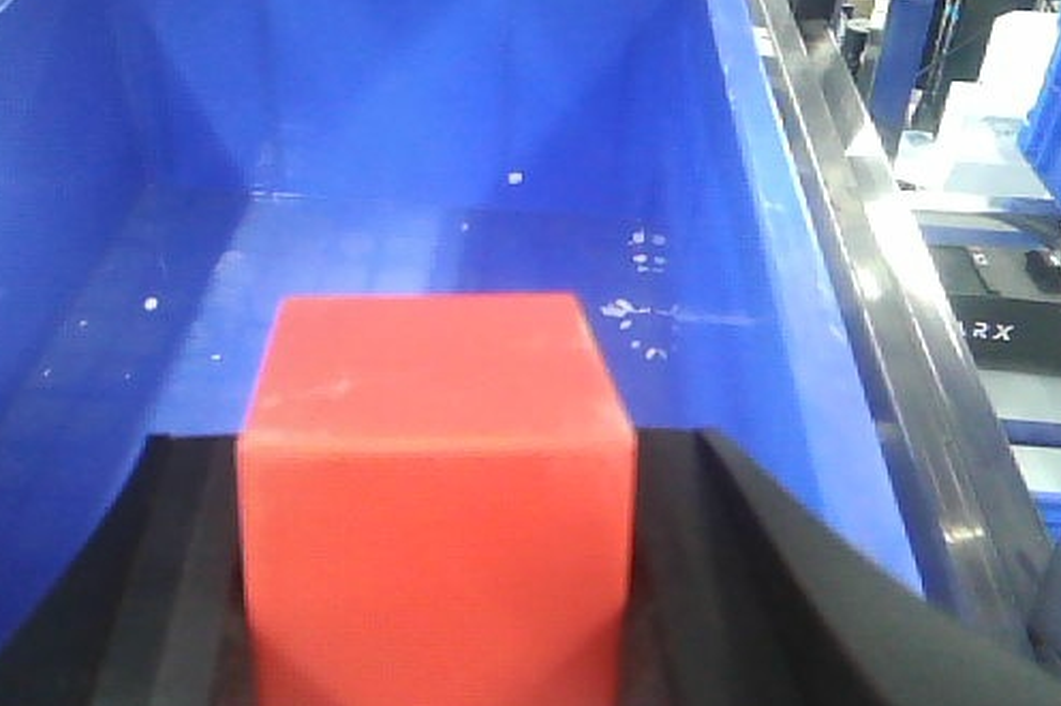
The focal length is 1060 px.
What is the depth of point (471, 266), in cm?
59.8
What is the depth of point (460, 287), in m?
0.58
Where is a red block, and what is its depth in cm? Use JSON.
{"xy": [437, 520], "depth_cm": 9.2}
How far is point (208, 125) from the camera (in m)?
0.63
